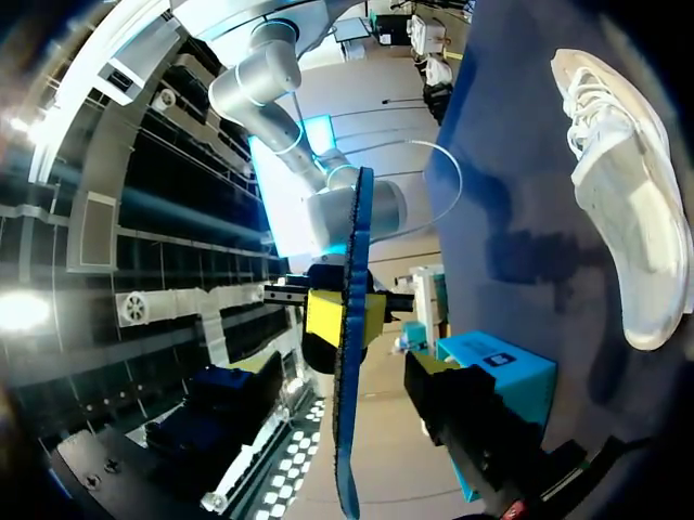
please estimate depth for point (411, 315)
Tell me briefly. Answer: That's 2.2m.
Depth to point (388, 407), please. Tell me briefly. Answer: It's roughly 2.3m from the lens.
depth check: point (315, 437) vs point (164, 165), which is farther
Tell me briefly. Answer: Farther: point (315, 437)
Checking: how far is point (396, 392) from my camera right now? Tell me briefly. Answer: Depth: 2.4m.
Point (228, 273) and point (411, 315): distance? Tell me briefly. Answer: ~4.3m
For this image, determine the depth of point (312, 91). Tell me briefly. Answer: Roughly 2.1m.
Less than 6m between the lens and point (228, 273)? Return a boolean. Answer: true
